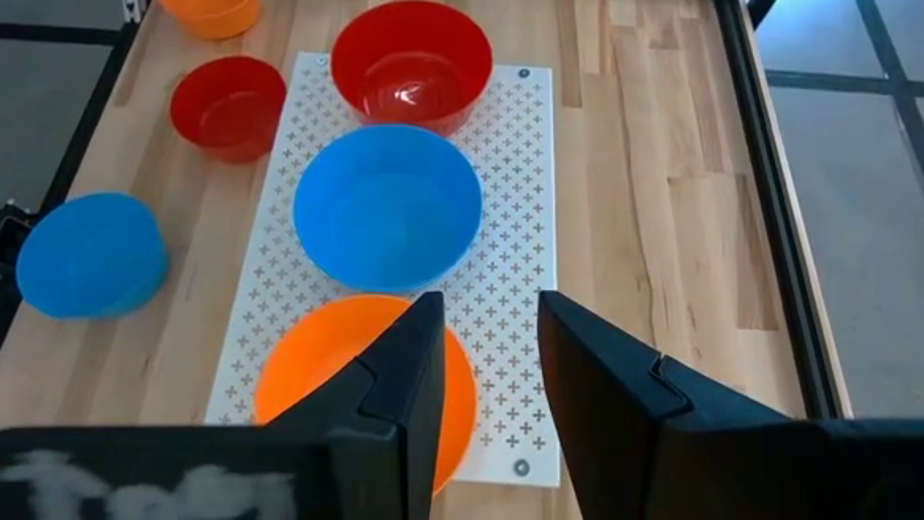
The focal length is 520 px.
Considering only down and up in the image, which one backs the gripper off from the orange bowl near (338, 330)?
=> Up
Does the blue bowl near (387, 197) lie within 200mm of the gripper's fingertips in a direct line? True or false?
=> False
Toward the orange bowl near (338, 330) in the image: is the red bowl near (412, 51) moved up or down?
=> Down
What direction should the gripper shift laterally to get closer to the red bowl near (412, 51)?
=> Left
Does the orange bowl near (338, 330) have to be shifted right or left in the frame to come in line with the gripper?
=> Right
Is a 310mm forward movement of the gripper going to undershoot the orange bowl near (338, 330) with the fingertips? True or false?
=> False
